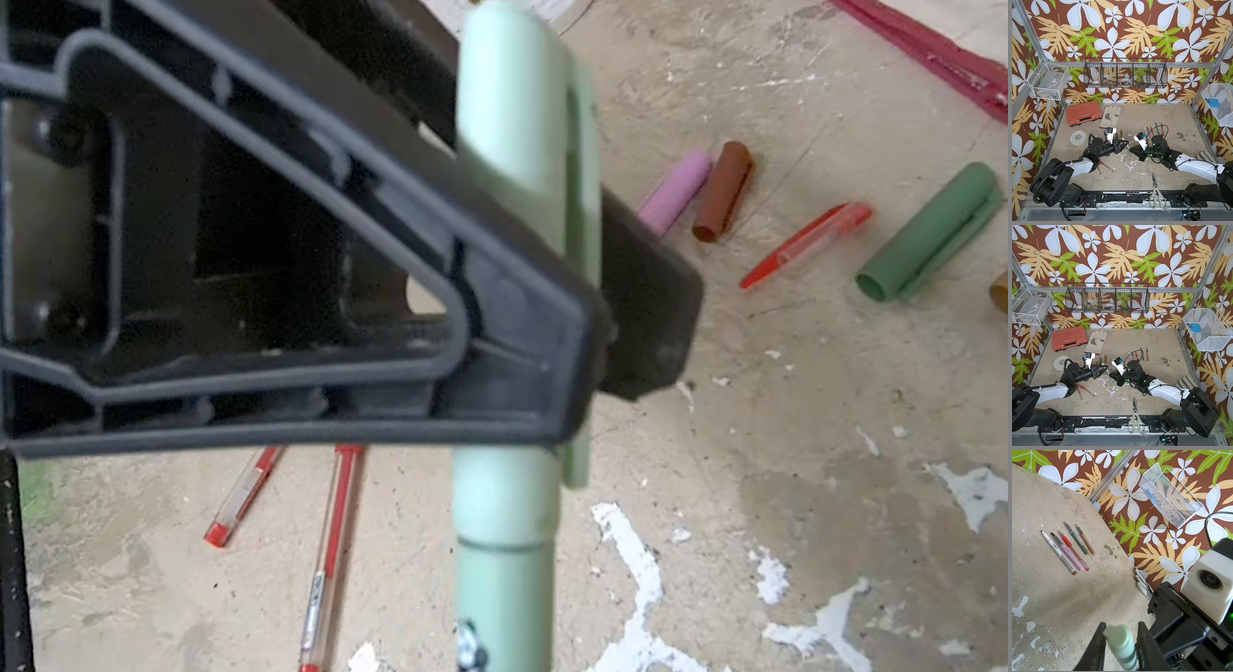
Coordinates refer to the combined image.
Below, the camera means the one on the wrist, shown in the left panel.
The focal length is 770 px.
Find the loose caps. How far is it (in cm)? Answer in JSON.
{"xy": [932, 231], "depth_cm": 25.6}
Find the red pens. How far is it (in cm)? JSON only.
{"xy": [332, 569], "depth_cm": 28.2}
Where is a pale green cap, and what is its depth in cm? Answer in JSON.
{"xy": [517, 120], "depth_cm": 8.6}
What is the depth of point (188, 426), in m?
0.094
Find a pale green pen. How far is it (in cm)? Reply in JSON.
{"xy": [497, 592], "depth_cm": 8.6}
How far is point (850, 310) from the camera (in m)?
0.264
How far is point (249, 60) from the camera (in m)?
0.080
